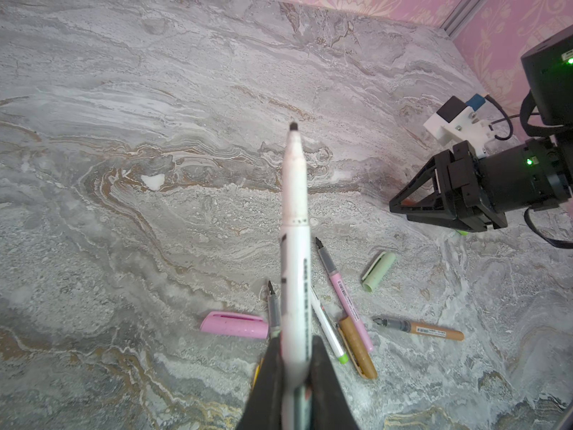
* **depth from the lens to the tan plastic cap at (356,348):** 241 millimetres
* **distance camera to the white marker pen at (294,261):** 78 millimetres
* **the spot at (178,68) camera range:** 316 millimetres
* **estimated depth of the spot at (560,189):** 193 millimetres
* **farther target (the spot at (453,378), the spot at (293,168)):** The spot at (453,378)
